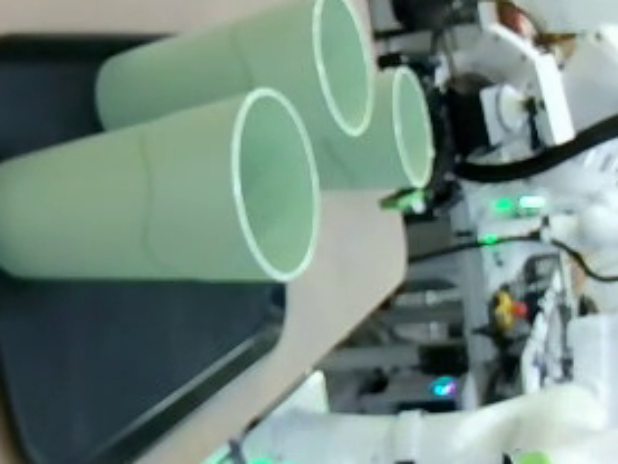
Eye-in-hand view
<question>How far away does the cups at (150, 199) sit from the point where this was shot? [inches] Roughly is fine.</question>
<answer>13 inches, roughly.</answer>
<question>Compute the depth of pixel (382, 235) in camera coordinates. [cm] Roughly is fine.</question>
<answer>Around 98 centimeters.</answer>
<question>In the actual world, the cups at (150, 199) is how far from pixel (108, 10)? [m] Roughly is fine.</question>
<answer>About 0.23 meters apart.</answer>
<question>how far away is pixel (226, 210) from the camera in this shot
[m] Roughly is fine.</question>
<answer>Depth: 0.33 meters.</answer>
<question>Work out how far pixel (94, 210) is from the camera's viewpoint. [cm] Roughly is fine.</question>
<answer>Roughly 36 centimeters.</answer>
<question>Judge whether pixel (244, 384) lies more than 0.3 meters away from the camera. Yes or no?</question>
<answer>yes</answer>
